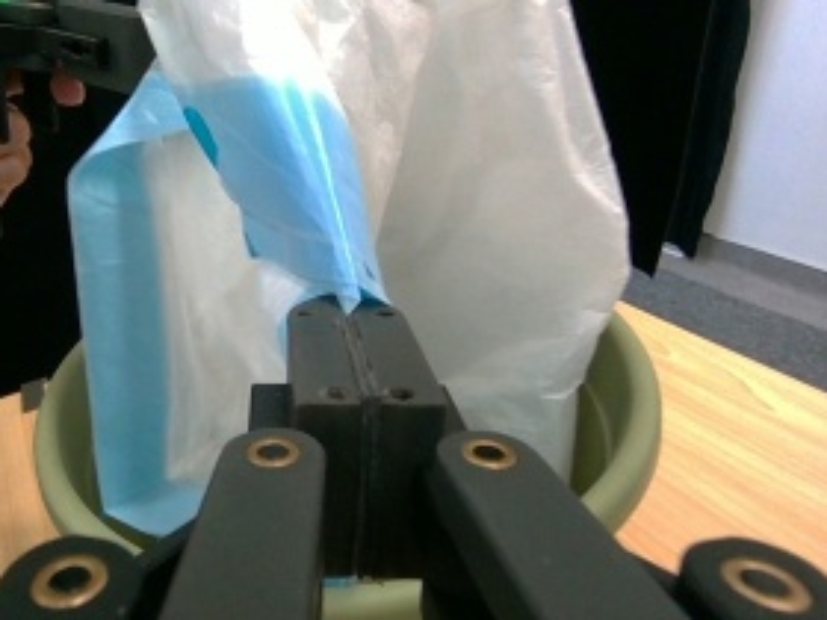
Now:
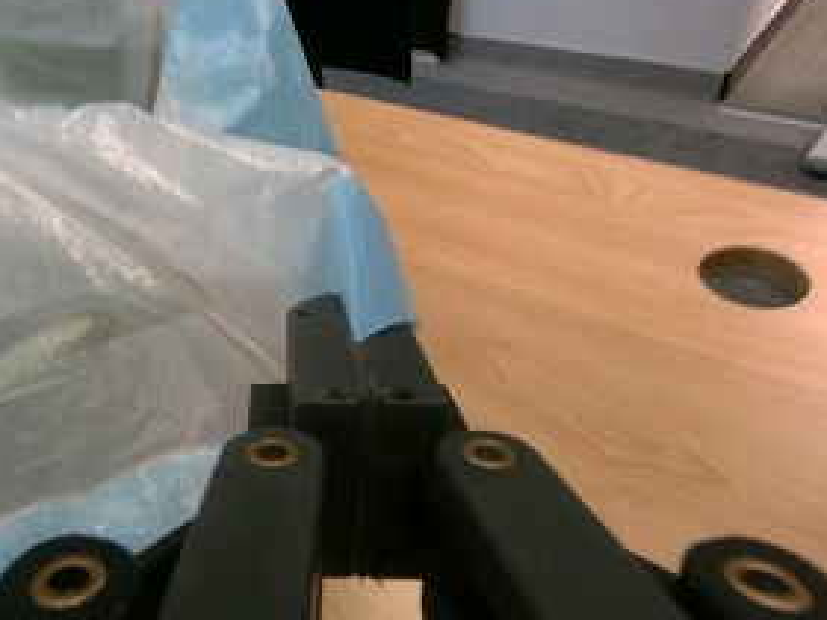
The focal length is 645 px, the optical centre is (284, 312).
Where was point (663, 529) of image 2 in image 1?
out of view
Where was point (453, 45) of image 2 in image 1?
[704, 244]
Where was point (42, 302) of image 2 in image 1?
hidden
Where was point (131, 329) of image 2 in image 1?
hidden
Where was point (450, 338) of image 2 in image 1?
hidden
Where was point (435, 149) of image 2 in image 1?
[709, 378]
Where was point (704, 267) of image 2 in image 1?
out of view
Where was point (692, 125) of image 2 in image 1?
out of view
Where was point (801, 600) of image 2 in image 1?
on the gripper
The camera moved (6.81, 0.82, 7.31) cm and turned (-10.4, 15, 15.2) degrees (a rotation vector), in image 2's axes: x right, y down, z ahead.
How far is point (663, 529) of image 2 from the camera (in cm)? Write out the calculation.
In image 1: out of view, so can't triangulate
Depth by eye ≈ 25.4 cm
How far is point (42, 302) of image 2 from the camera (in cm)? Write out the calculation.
In image 1: hidden, so can't triangulate
Depth by eye ≈ 17.9 cm
